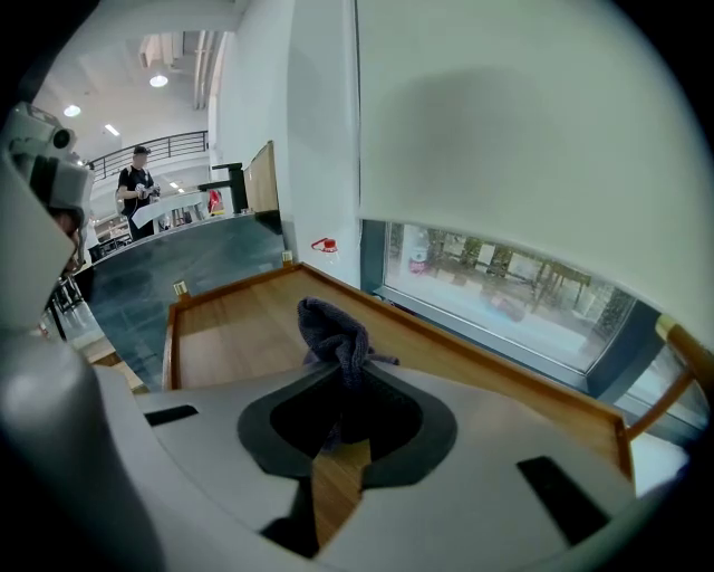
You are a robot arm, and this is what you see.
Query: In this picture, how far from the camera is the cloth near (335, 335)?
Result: That's 109 mm.
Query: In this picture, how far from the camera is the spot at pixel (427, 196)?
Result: That's 347 mm.
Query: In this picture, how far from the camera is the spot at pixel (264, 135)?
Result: That's 387 mm.
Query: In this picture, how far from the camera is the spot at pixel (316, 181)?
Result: That's 409 mm.
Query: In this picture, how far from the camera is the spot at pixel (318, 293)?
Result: That's 301 mm.
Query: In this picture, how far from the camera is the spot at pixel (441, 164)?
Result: That's 299 mm.
